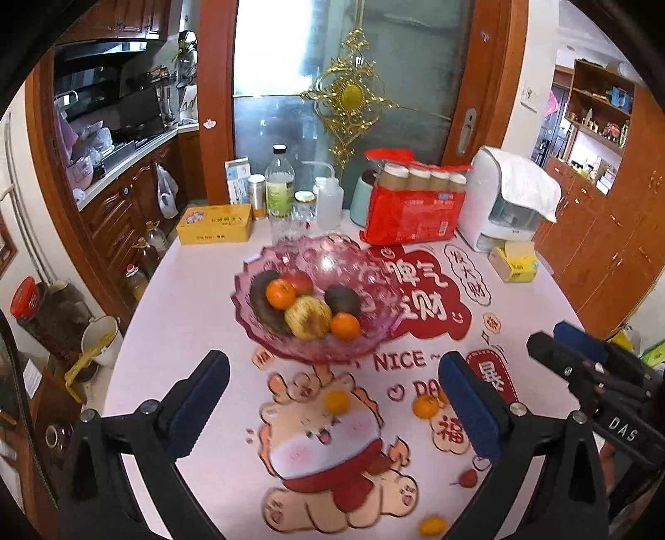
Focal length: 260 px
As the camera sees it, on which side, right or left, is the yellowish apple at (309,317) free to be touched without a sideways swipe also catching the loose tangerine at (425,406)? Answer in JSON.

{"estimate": "left"}

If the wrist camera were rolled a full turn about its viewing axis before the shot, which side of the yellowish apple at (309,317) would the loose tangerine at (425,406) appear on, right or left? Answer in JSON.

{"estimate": "right"}

